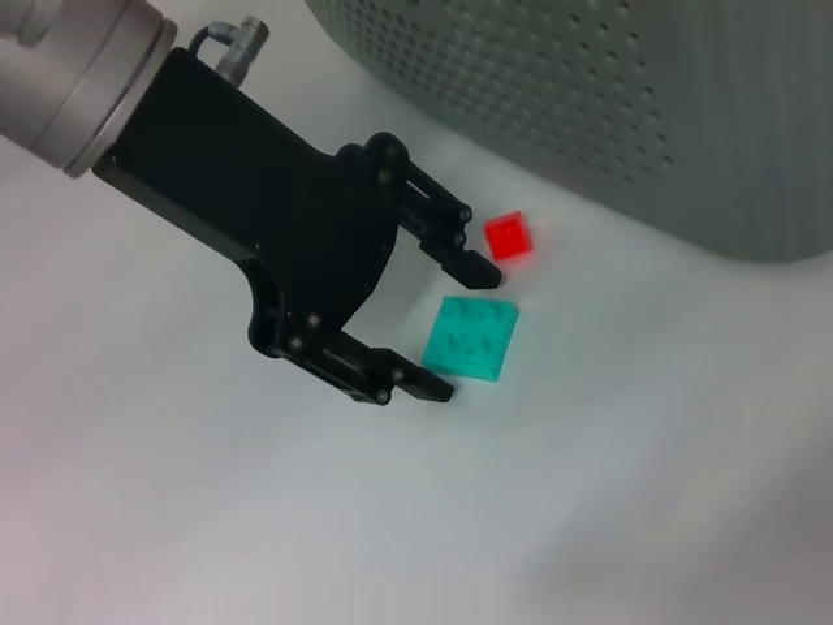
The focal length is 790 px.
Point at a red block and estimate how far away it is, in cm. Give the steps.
Position in the image: (508, 235)
Edges: (502, 217), (514, 257)
Span in pixels = sqrt((514 - 502)^2 + (257 - 217)^2) = 42 px
Actual span: about 1.7 cm
Distance from the camera = focal length * actual span / span in pixels = 790 * 1.7 / 42 = 32.0 cm
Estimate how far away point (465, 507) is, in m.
0.29
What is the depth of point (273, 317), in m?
0.24
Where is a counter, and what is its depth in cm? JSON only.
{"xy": [625, 495], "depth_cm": 26.5}
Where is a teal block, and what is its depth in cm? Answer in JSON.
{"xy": [470, 335], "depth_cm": 31.1}
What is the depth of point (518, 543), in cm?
27.3
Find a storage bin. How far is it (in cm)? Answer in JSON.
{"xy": [625, 104], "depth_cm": 24.2}
